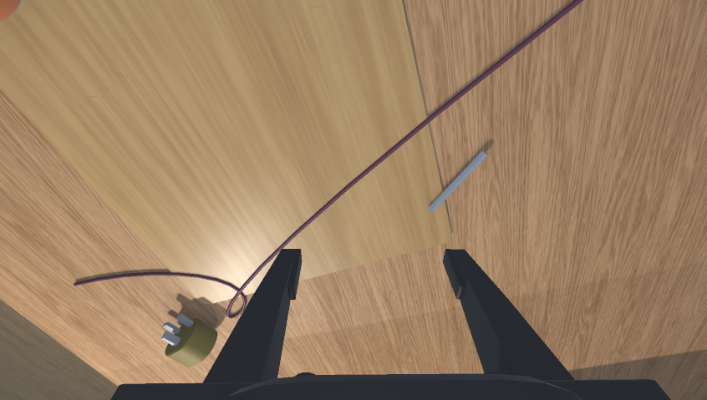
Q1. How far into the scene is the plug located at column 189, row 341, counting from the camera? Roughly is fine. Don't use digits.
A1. Three hundred twenty millimetres

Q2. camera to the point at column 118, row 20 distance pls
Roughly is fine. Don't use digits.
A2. One hundred ninety-one millimetres

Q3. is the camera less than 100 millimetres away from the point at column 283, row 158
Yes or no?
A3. No

